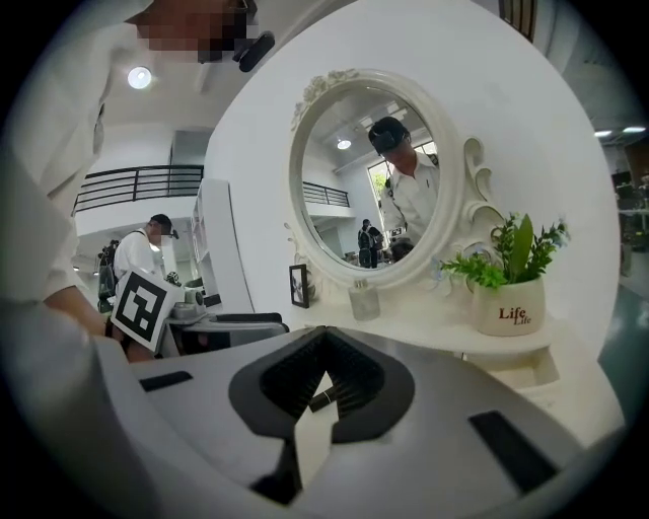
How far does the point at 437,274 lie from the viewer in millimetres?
281

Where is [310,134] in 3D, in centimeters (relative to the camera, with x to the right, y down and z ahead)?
(-6.5, -44.8, 48.3)

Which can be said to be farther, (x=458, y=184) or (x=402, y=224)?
(x=402, y=224)

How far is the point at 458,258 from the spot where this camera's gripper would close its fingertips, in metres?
0.196

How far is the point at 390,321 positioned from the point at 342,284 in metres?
0.182

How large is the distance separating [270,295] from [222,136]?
6.386 ft

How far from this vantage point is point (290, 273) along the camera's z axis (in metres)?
0.594

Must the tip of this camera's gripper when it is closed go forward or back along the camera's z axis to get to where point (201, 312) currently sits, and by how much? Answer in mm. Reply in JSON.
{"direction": "forward", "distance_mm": 43}

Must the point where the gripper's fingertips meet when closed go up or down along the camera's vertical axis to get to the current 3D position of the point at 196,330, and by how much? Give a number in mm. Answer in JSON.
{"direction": "down", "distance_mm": 19}

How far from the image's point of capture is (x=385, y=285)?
0.350m

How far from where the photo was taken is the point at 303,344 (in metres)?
0.084

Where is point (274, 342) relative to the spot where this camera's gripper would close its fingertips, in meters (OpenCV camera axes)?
(-0.027, 0.002, -0.021)

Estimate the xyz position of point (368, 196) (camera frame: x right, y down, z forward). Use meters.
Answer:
(0.111, -0.160, 0.398)

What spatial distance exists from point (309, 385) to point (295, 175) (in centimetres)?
60.2

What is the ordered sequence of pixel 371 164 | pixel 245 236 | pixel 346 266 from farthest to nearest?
pixel 245 236 → pixel 346 266 → pixel 371 164

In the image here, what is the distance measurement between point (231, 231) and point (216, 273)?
1.258ft

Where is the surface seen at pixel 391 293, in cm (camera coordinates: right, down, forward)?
(15.5, 9.6, 35.1)

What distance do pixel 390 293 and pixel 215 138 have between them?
9.613 ft

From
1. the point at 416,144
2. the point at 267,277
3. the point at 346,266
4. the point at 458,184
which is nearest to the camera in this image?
the point at 458,184

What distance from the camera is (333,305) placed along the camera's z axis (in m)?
0.485

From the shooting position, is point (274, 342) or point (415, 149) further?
point (415, 149)

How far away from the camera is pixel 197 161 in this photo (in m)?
2.930

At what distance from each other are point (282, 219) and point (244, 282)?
90.6cm

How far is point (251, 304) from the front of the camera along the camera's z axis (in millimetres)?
1257

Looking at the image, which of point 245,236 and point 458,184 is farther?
point 245,236

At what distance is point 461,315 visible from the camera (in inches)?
8.93

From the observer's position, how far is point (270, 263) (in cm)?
79.8
